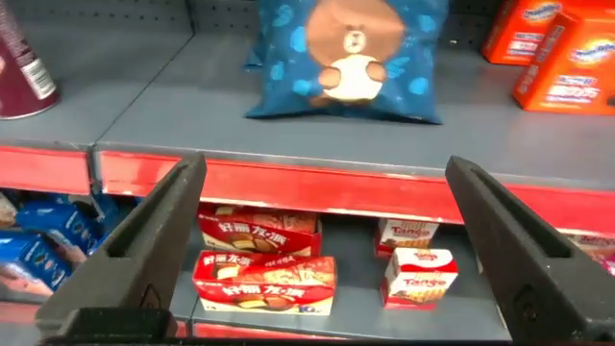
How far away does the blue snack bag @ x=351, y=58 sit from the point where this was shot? roughly 28.1 cm
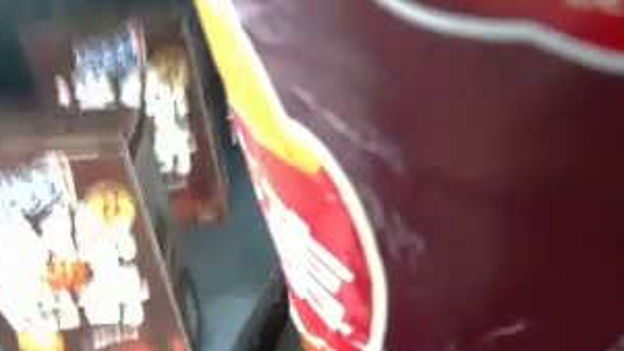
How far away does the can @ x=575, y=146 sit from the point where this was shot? roughly 3.7 cm
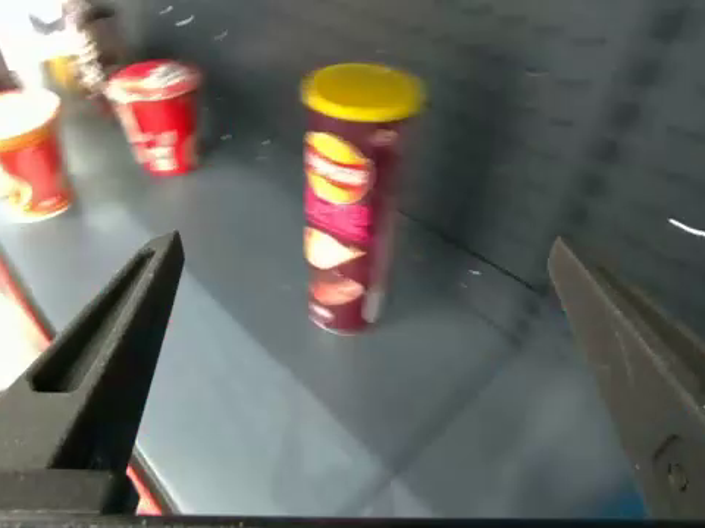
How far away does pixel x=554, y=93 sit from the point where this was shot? roughly 32.5 cm
